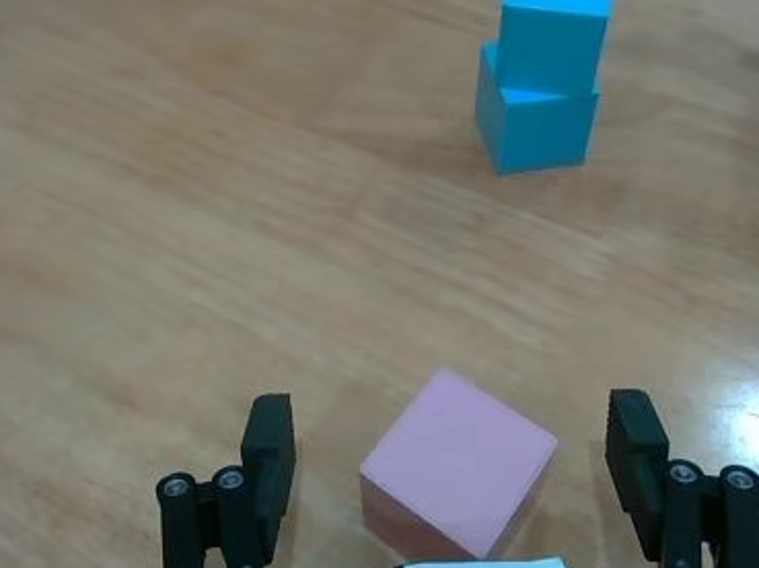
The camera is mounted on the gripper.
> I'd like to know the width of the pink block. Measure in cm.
3.1 cm
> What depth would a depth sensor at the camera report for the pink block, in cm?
16.3 cm
